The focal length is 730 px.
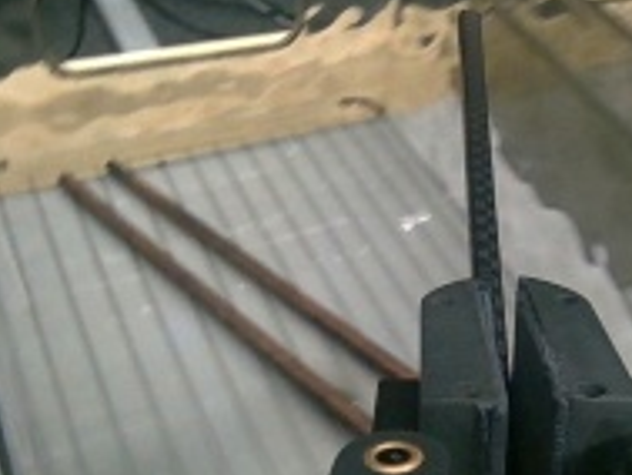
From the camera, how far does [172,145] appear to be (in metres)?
0.272

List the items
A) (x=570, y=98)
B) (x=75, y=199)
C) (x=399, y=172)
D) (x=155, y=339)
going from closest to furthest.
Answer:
1. (x=570, y=98)
2. (x=155, y=339)
3. (x=75, y=199)
4. (x=399, y=172)

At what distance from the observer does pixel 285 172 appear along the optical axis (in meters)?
0.268

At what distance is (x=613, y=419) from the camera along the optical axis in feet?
0.237

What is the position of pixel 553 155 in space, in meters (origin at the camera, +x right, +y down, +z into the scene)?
(0.069, -0.024, 0.206)

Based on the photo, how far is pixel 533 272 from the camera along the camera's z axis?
229 mm

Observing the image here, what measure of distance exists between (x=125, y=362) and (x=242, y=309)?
1.44 inches

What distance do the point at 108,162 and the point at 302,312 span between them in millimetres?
89

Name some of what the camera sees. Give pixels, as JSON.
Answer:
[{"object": "chopstick", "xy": [479, 178]}]

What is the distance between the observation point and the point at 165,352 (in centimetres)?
21.2

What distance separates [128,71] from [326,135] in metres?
0.072

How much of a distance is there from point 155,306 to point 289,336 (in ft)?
0.132

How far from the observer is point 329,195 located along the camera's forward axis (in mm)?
261

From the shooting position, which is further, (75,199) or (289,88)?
(289,88)

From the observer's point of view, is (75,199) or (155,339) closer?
(155,339)

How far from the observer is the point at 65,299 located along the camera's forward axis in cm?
22.3

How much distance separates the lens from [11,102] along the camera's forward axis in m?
0.245

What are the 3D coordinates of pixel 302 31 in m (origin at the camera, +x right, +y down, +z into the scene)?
(-0.003, -0.073, 0.269)
